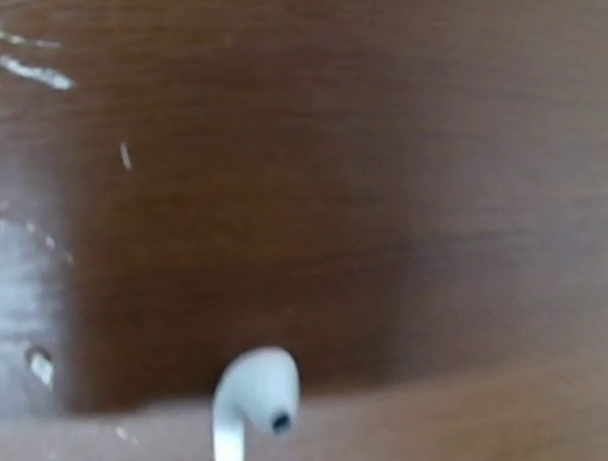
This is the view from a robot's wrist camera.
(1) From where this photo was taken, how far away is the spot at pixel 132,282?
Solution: The spot at pixel 132,282 sits about 96 millimeters away.
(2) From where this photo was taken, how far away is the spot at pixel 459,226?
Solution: The spot at pixel 459,226 sits about 106 millimeters away.
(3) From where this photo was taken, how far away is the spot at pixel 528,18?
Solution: The spot at pixel 528,18 sits about 94 millimeters away.
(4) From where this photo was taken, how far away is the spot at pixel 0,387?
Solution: The spot at pixel 0,387 sits about 98 millimeters away.
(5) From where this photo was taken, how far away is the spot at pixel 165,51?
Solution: The spot at pixel 165,51 sits about 84 millimeters away.
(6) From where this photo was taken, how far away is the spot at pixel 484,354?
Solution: The spot at pixel 484,354 sits about 119 millimeters away.
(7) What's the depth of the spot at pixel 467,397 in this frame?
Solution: Roughly 123 millimeters.
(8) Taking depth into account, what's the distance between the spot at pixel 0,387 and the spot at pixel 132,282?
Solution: Approximately 39 millimeters.
